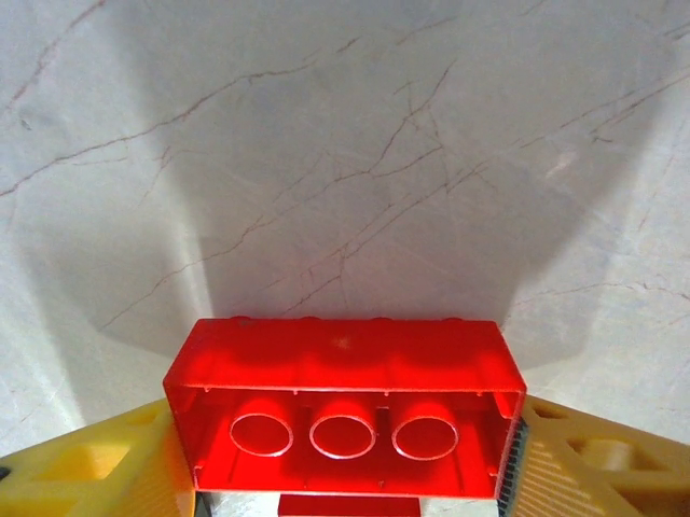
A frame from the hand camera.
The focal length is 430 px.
Judging by the image, how wide do you think the red oblong plastic brick at pixel (x=380, y=406) is?
A) 1.4 inches B) 2.1 inches C) 3.2 inches
A
What's the real length of the red oblong plastic brick at pixel (x=380, y=406), longest dimension?
A) 6.8 inches B) 11.2 inches C) 2.5 inches D) 4.1 inches
C
distance camera the red oblong plastic brick at pixel (x=380, y=406)
A) 1.9 inches B) 5.0 inches C) 3.1 inches
C
